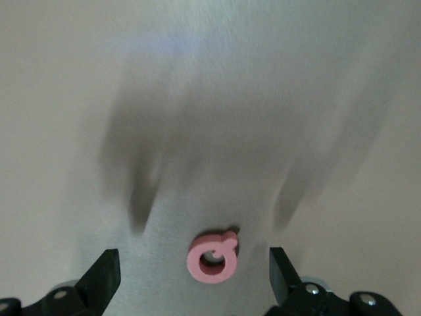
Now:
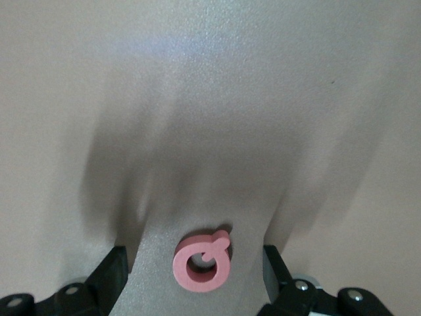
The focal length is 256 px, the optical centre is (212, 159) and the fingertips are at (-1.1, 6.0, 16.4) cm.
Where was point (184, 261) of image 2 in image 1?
[197, 257]
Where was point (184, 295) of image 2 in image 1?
[195, 285]
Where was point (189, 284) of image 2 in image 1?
[200, 276]
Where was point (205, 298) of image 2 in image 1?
[214, 288]
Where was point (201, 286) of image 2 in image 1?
[211, 278]
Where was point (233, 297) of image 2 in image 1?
[238, 288]
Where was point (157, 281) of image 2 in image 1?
[172, 272]
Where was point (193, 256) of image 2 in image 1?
[205, 253]
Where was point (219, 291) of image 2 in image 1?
[226, 283]
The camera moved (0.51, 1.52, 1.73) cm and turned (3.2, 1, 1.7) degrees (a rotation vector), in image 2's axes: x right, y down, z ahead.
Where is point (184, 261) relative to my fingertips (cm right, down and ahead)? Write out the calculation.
Same point in image 1: (197, 257)
Lens distortion: small, but the shift is too small to rely on once the turn is undone
Estimated depth ≈ 14.1 cm
Right of the camera = (x − centre x) × depth / focal length = (184 − 212) × 14.1 / 256 = -1.5 cm
Down from the camera = (y − centre y) × depth / focal length = (261 − 159) × 14.1 / 256 = 5.6 cm
Offset = (right, down, depth) − fingertips = (-1.5, 5.6, 14.1) − (-1.1, 6.0, 16.4) = (-0.4, -0.4, -2.3) cm
If I closed now, would that point be between the fingertips? yes
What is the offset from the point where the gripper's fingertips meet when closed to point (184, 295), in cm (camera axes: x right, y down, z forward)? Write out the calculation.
Same point in image 1: (195, 285)
Lens distortion: small
With the camera's turn undone = (195, 285) rotated by (-3.2, -1, -1.7) degrees = (194, 304)
Parallax in x = 194 − 184 = 10 px
Pixels from centre = 194 − 212 = -18 px
Depth = (focal length × move right − pixels from centre × move ahead) / parallax = (256 × 0.51 − (-18) × 1.73) / 10 = (130.56 − (-31.14)) / 10 = 161.7 / 10 = 16.2 cm
Right of the camera ≈ -1.8 cm
Down from the camera ≈ 8.8 cm
Offset = (right, down, depth) − fingertips = (-1.8, 8.8, 16.2) − (-1.1, 6.0, 16.4) = (-0.7, 2.8, -0.2) cm
If I closed now, would that point be between the fingertips? no
